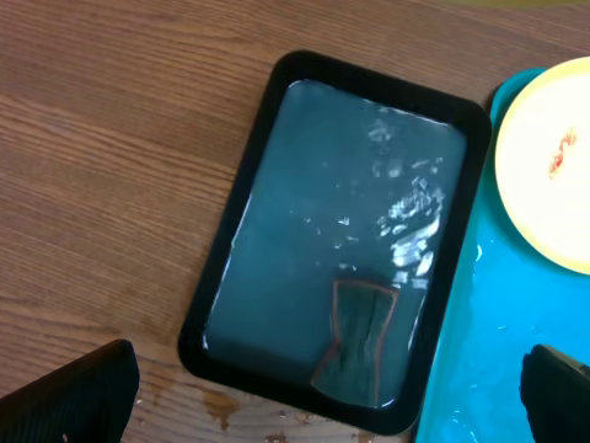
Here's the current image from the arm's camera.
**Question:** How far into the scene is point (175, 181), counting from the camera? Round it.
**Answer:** 36 centimetres

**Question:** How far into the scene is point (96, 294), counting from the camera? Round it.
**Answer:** 35 centimetres

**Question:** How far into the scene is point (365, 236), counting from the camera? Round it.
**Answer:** 34 centimetres

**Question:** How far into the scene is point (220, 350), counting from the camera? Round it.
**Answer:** 33 centimetres

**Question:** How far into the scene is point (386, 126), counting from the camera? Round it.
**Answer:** 35 centimetres

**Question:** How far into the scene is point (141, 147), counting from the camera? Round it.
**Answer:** 37 centimetres

